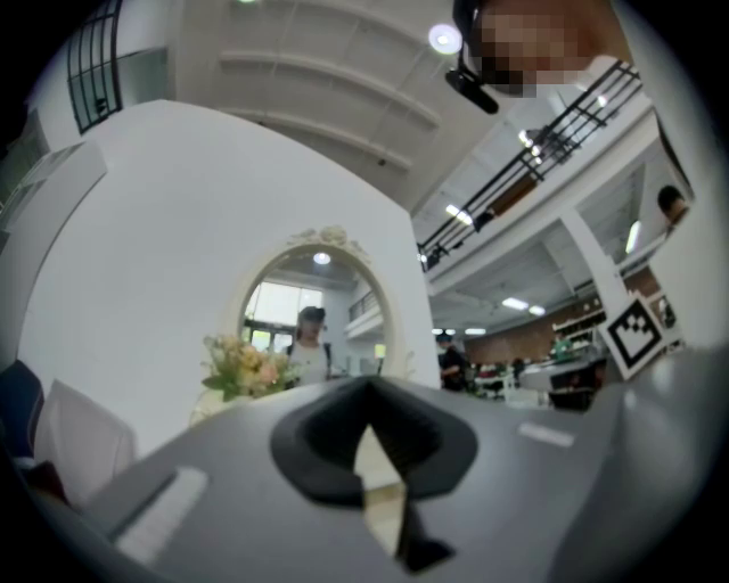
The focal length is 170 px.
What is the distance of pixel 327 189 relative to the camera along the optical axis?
757 millimetres

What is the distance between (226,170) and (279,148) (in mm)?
379

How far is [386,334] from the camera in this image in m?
0.571

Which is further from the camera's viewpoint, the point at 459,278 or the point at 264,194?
the point at 459,278

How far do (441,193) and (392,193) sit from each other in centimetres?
147.2

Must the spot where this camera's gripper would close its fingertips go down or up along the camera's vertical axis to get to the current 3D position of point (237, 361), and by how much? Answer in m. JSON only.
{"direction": "down", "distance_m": 0.071}

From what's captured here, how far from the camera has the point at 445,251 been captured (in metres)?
3.405

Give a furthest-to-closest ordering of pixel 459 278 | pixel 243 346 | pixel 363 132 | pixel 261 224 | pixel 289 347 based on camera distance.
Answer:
pixel 363 132 → pixel 459 278 → pixel 261 224 → pixel 289 347 → pixel 243 346

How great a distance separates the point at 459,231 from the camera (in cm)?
295.8

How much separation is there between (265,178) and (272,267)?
1.542ft

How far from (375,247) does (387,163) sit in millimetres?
4711

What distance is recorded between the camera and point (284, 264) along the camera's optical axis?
535 millimetres

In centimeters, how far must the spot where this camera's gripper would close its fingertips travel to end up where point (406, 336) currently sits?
53.0

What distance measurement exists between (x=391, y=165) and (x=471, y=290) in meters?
3.886

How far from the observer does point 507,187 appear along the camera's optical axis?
7.611ft

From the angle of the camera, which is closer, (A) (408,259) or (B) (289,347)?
(B) (289,347)

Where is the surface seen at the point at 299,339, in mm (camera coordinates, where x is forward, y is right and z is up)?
(479, -197, -144)

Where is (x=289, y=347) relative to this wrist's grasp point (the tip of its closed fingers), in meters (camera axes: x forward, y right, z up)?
(0.347, -0.226, -0.110)

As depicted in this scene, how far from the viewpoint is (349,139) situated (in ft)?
11.163

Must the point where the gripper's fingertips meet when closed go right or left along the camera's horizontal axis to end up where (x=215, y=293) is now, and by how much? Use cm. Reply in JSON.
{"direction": "left", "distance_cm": 41.0}

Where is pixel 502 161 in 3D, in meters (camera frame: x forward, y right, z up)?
(3.142, 3.645, 3.467)

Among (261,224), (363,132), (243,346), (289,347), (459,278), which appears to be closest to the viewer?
(243,346)

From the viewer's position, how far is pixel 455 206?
15.259 ft

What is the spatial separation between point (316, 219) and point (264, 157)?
1.667 ft

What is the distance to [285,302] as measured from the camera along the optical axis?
50.1cm

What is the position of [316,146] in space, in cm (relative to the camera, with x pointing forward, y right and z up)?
(351.8, -126.5, 371.9)

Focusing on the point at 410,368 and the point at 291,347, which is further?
the point at 410,368
